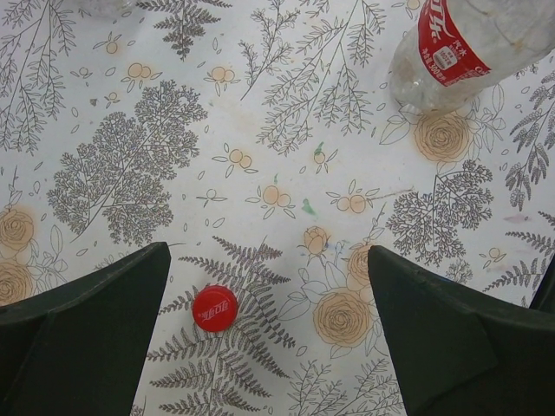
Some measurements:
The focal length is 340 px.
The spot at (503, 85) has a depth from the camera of 241 mm.
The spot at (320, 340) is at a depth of 234 mm.
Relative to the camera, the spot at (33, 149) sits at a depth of 241 mm.
